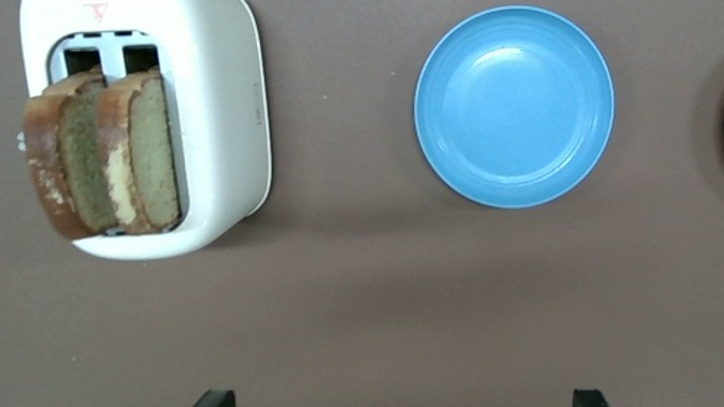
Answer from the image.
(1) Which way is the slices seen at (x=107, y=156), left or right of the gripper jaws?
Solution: left
